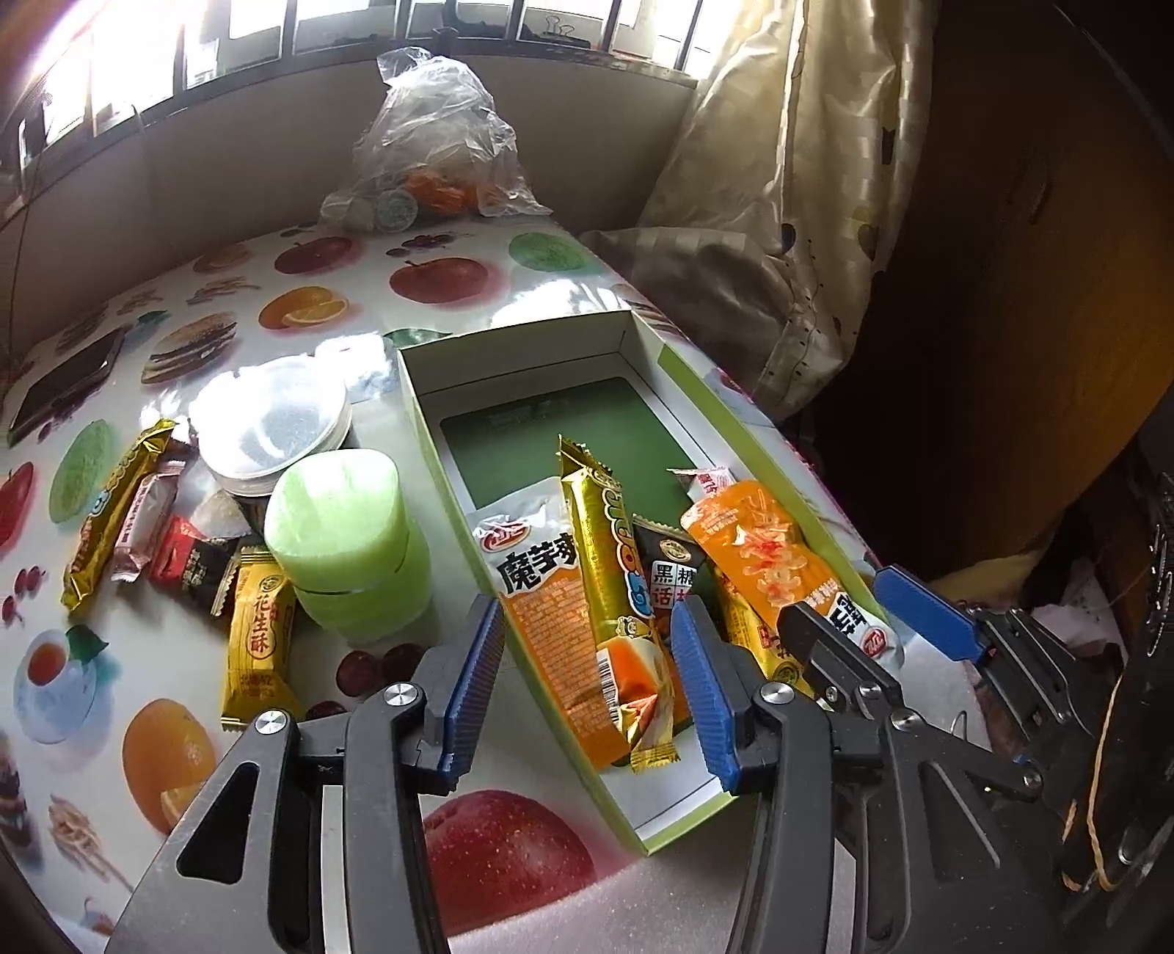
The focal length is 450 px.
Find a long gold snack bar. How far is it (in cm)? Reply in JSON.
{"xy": [629, 654], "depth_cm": 14.6}
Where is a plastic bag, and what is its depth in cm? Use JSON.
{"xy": [438, 153], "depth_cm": 32.1}
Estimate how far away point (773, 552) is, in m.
0.184
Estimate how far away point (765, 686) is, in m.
0.077
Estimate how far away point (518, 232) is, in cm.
39.8
